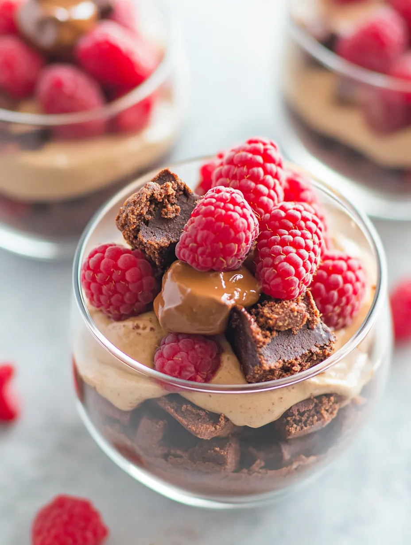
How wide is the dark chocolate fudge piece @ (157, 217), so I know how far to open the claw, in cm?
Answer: ~2.3 centimetres
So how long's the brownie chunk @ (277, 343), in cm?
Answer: ~2.6 centimetres
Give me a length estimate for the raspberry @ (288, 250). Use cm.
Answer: ~2.5 centimetres
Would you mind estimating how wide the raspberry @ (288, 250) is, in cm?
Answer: ~1.6 centimetres
